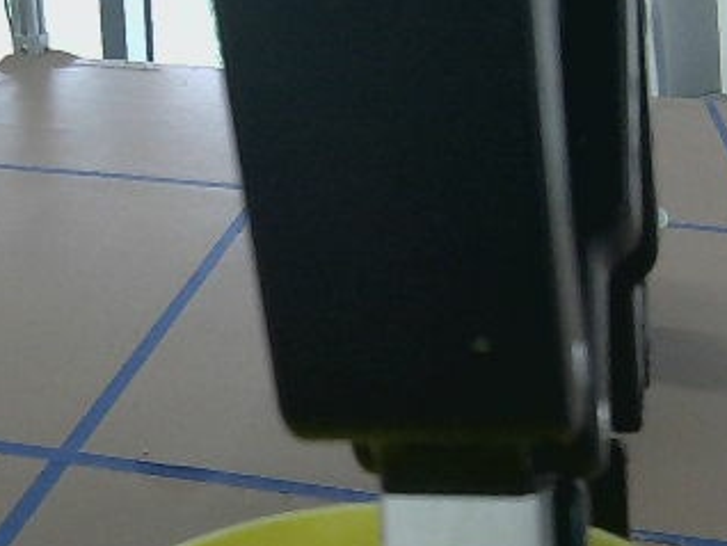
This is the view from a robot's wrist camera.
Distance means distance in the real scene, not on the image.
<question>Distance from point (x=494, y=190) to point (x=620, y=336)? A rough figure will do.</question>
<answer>8 cm.</answer>
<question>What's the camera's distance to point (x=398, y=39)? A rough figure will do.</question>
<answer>10 cm.</answer>
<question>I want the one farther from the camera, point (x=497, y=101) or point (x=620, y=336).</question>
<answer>Point (x=620, y=336).</answer>
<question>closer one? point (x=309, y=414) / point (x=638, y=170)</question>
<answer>Point (x=309, y=414).</answer>
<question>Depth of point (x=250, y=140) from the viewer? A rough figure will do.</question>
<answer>10 cm.</answer>
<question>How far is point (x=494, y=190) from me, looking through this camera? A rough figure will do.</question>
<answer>10 cm.</answer>
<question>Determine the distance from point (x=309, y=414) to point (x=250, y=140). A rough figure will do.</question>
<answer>3 cm.</answer>
